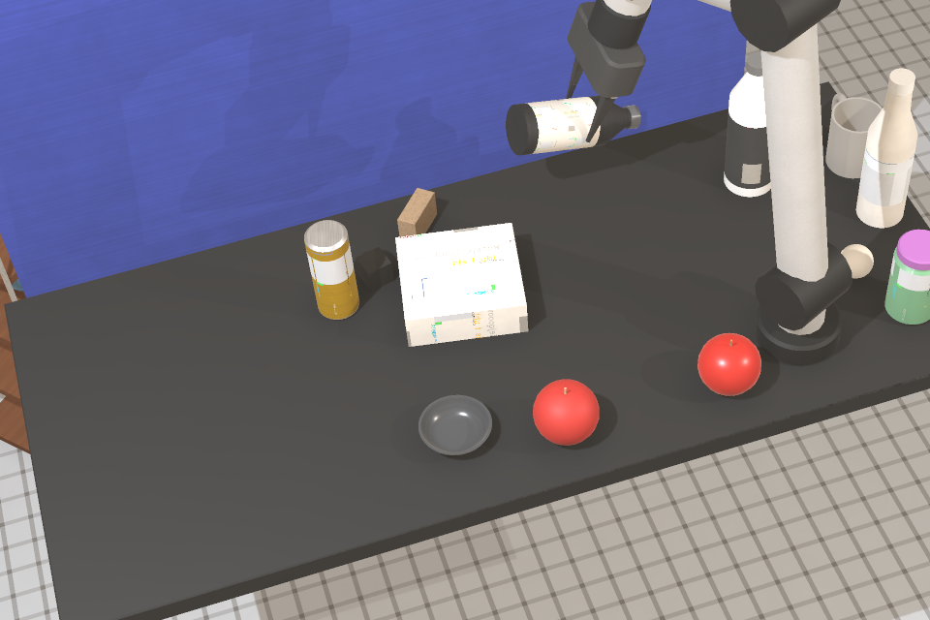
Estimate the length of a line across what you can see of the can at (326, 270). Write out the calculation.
True size ≈ 5.2 cm
Opposite edges: (311, 274), (352, 265)
Size in pixels = √((352 − 311)² + (274 − 265)²) = 42 px
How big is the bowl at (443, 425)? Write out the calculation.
True size ≈ 8.6 cm
Opposite edges: (418, 425), (491, 425)
Size in pixels = 491 − 418 = 73 px
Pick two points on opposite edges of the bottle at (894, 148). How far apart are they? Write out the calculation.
True size ≈ 5.7 cm
Opposite edges: (866, 144), (913, 151)
Size in pixels = √((913 − 866)² + (151 − 144)²) = 48 px
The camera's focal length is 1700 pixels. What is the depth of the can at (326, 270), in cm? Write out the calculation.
Depth = focal length × true size ÷ size in pixels = 1700 × 5.2 ÷ 42 = 210.5 cm
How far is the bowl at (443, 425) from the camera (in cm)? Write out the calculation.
Depth = focal length × true size ÷ size in pixels = 1700 × 8.6 ÷ 73 = 200.3 cm
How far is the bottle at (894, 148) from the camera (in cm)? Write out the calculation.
Depth = focal length × true size ÷ size in pixels = 1700 × 5.7 ÷ 48 = 201.9 cm
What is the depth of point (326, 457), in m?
2.004
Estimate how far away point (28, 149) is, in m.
2.394
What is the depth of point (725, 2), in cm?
179.7
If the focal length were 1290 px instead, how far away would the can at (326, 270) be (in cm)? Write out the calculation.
Depth = focal length × true size ÷ size in pixels = 1290 × 5.2 ÷ 42 = 159.7 cm
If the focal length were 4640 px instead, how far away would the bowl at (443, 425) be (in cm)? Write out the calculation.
Depth = focal length × true size ÷ size in pixels = 4640 × 8.6 ÷ 73 = 546.6 cm
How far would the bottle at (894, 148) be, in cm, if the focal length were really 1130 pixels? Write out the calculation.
Depth = focal length × true size ÷ size in pixels = 1130 × 5.7 ÷ 48 = 134.2 cm
